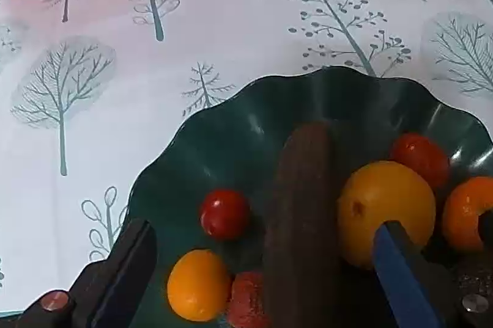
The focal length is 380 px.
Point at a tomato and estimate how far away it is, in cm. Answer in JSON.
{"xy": [226, 214], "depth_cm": 18.8}
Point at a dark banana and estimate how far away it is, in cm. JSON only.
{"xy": [303, 254], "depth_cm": 15.2}
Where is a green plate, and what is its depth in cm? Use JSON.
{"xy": [202, 138], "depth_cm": 21.4}
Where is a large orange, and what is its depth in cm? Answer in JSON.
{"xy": [385, 211], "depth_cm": 15.8}
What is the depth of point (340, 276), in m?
0.153
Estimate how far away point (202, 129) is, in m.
0.214
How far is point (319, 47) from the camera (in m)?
0.270
